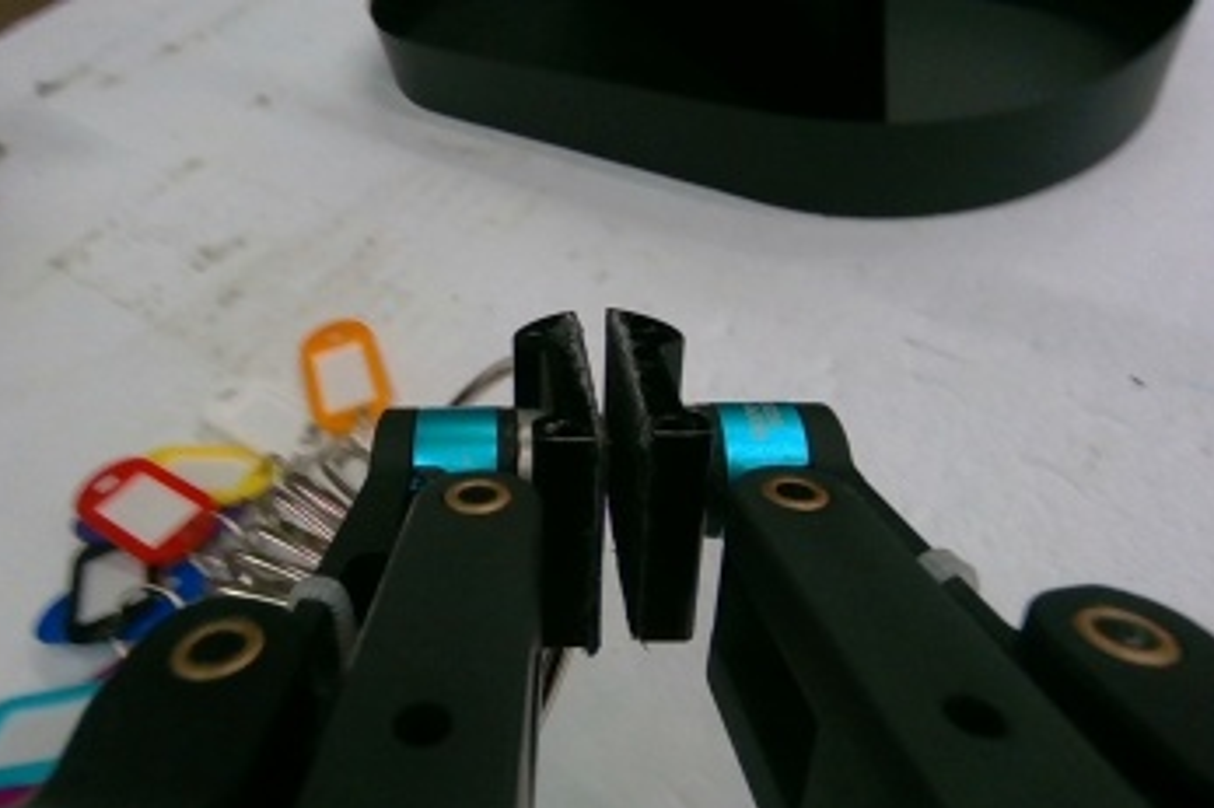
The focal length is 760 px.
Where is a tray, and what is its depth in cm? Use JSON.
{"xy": [767, 134], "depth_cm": 20.7}
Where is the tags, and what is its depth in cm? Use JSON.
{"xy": [148, 508], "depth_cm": 18.7}
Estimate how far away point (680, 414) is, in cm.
9.0
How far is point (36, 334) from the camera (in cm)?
26.9
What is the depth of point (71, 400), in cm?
24.0
